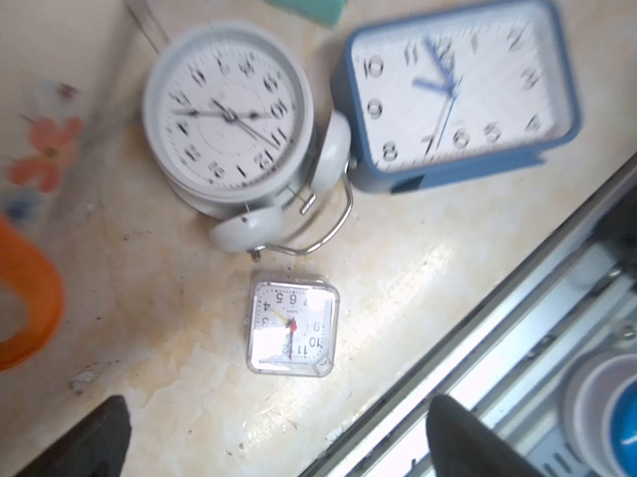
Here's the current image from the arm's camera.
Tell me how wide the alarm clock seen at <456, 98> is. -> 4.2 inches
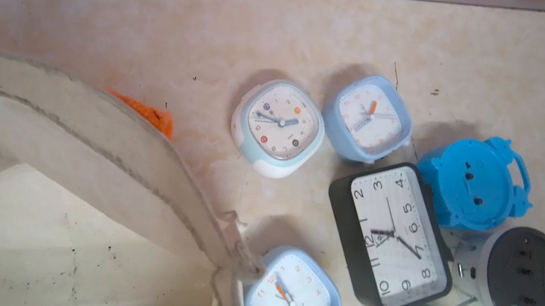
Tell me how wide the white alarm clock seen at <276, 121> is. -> 4.0 inches
